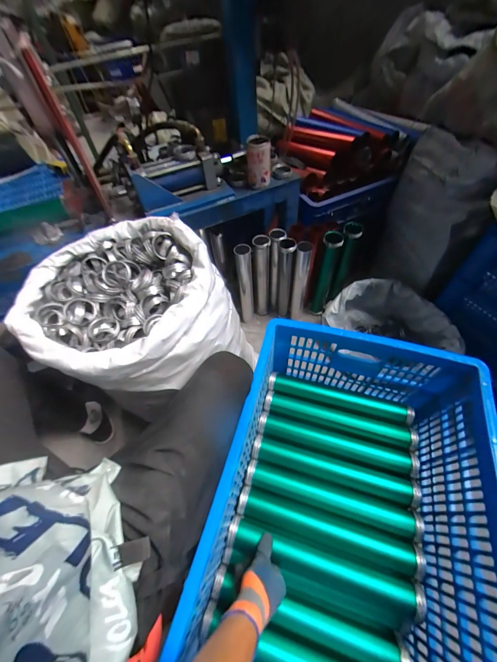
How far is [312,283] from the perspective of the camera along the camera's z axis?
1016mm

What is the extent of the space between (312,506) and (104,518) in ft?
1.358

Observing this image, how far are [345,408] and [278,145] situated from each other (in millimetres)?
974

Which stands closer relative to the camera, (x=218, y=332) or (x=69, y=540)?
(x=69, y=540)

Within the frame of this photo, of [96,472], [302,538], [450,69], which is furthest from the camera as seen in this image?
[450,69]

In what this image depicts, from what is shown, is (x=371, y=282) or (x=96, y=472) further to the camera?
(x=371, y=282)

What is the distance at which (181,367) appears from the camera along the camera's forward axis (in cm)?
51.0

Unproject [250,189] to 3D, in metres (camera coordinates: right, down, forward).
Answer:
(0.005, -0.390, 0.733)

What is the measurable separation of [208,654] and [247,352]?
56.9cm

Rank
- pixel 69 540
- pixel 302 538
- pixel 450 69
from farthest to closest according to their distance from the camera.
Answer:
pixel 450 69 > pixel 302 538 > pixel 69 540

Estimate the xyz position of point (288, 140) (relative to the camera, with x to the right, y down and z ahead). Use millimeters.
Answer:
(149, -712, 991)

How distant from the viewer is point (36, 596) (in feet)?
0.631

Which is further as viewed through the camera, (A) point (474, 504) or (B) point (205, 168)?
(B) point (205, 168)

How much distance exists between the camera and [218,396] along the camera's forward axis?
46.8cm

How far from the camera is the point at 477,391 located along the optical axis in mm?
514

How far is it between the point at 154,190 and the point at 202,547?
747 millimetres

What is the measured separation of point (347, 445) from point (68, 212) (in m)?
0.883

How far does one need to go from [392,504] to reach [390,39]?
5.121 feet

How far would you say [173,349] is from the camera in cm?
46.8

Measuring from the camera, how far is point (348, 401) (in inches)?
26.86

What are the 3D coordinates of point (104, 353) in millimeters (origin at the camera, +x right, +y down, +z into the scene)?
(-236, 37, 436)

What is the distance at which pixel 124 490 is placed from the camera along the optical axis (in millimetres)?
389

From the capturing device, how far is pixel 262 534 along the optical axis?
53.7 cm
